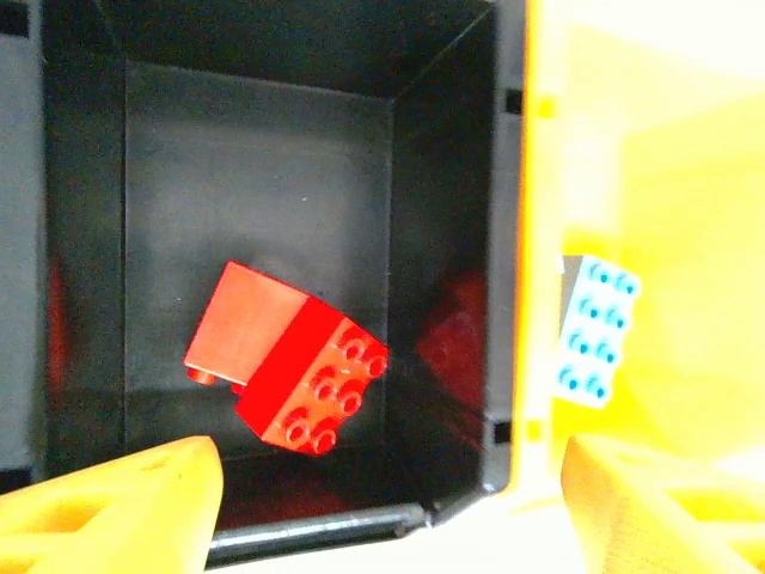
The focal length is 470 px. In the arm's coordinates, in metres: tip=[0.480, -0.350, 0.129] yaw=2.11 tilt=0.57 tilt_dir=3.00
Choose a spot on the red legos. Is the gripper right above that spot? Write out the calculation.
Red legos: at (293, 377)
Where the gripper would land: (317, 391)
Error right in the picture ≈ -0.006 m
Error up in the picture ≈ 0.005 m
Picture right, in the arm's axes = (cos(yaw), sin(yaw)) = (cos(2.11), sin(2.11)) = (-0.513, 0.858)
Picture up, in the arm's axes = (-sin(yaw), cos(yaw)) = (-0.858, -0.513)
Move = error right × picture right + error up × picture up = -0.006 × (-0.513, 0.858) + 0.005 × (-0.858, -0.513) = (-0.001, -0.008) m
Target = tip + move = (0.480, -0.350) + (-0.001, -0.008) = (0.479, -0.358) m
Length of the move = √((-0.001)² + (-0.008)²) = 0.008 m
Lined up (within 0.02 m)? 0.008 < 0.02, so yes
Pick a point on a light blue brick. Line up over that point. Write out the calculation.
Light blue brick: at (597, 334)
Where the gripper would land: (317, 391)
Error right in the picture ≈ 0.128 m
Error up in the picture ≈ 0.010 m
Picture right, in the arm's axes = (cos(yaw), sin(yaw)) = (cos(2.11), sin(2.11)) = (-0.513, 0.858)
Picture up, in the arm's axes = (-sin(yaw), cos(yaw)) = (-0.858, -0.513)
Move = error right × picture right + error up × picture up = 0.128 × (-0.513, 0.858) + 0.010 × (-0.858, -0.513) = (-0.074, 0.105) m
Target = tip + move = (0.480, -0.350) + (-0.074, 0.105) = (0.406, -0.245) m
Length of the move = √((-0.074)² + 0.105²) = 0.128 m
Lined up already (within 0.02 m)? 0.128 ≥ 0.02, so no
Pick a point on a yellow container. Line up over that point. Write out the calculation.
Yellow container: at (646, 179)
Where the gripper would land: (317, 391)
Error right in the picture ≈ 0.159 m
Error up in the picture ≈ 0.080 m
Picture right, in the arm's axes = (cos(yaw), sin(yaw)) = (cos(2.11), sin(2.11)) = (-0.513, 0.858)
Picture up, in the arm's axes = (-sin(yaw), cos(yaw)) = (-0.858, -0.513)
Move = error right × picture right + error up × picture up = 0.159 × (-0.513, 0.858) + 0.080 × (-0.858, -0.513) = (-0.150, 0.095) m
Target = tip + move = (0.480, -0.350) + (-0.150, 0.095) = (0.330, -0.255) m
Length of the move = √((-0.150)² + 0.095²) = 0.178 m
Lined up already (within 0.02 m)? 0.178 ≥ 0.02, so no
